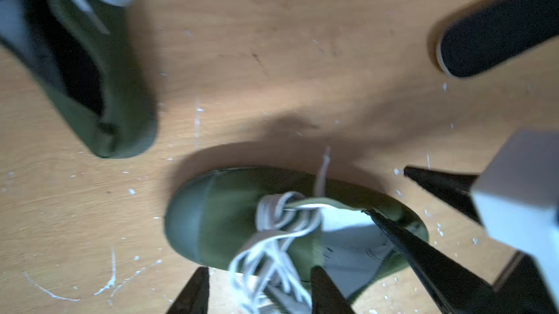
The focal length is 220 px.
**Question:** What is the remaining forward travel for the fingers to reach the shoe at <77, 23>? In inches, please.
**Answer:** 4.9 inches.

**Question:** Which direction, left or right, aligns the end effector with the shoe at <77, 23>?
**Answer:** Left.

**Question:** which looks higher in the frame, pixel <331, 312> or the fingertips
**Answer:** The fingertips.

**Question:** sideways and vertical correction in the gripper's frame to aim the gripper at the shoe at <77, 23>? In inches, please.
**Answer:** Left: 5.2 inches / up: 3.7 inches.

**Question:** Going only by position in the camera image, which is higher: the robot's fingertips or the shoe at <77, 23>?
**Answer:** The shoe at <77, 23>.

